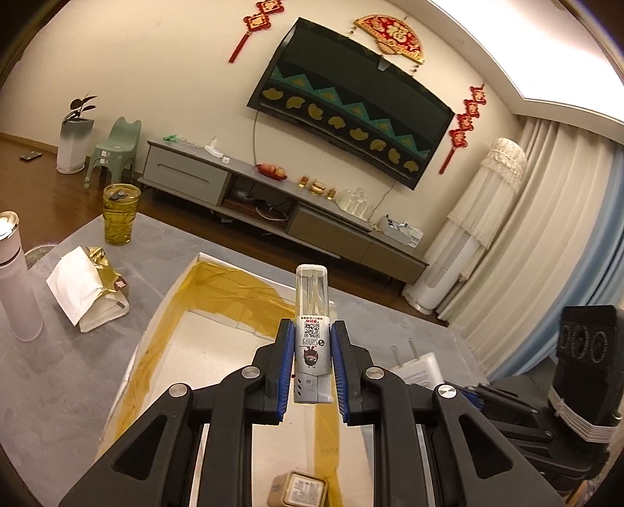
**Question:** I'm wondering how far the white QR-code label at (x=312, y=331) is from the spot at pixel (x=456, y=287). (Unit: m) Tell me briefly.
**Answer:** About 2.26 m, straight-line.

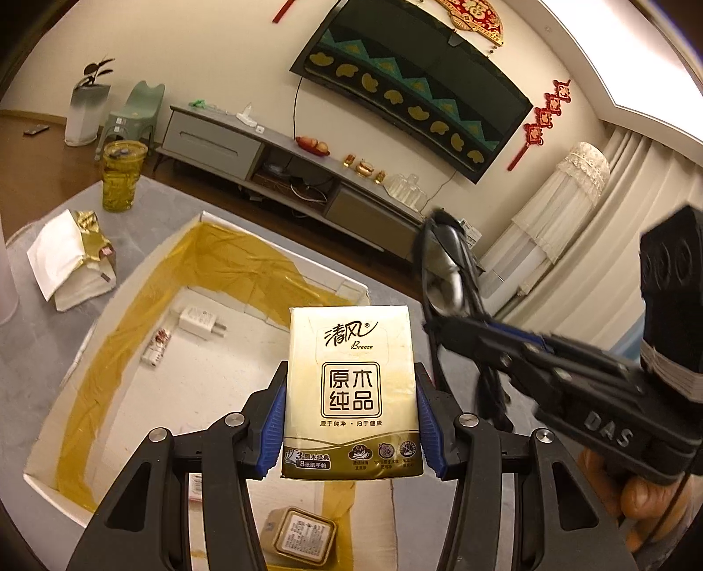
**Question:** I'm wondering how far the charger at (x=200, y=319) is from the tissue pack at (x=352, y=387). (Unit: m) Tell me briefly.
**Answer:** About 0.25 m, straight-line.

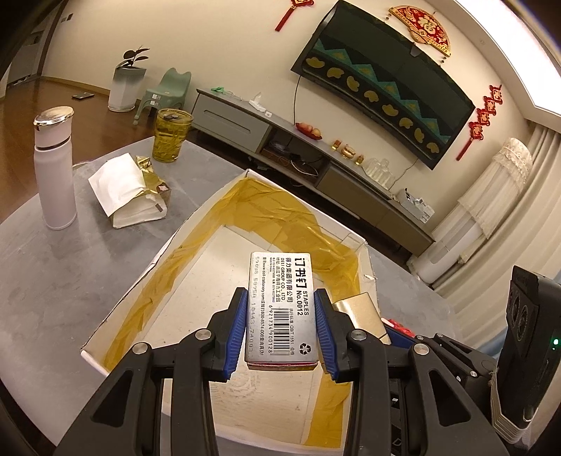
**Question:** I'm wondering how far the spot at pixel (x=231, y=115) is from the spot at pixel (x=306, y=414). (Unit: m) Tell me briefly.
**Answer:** About 1.59 m, straight-line.

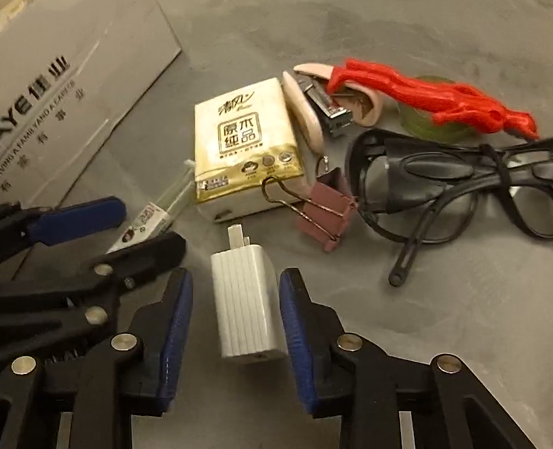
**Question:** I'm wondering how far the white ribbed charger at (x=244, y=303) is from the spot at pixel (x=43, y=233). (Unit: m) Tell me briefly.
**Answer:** About 0.13 m, straight-line.

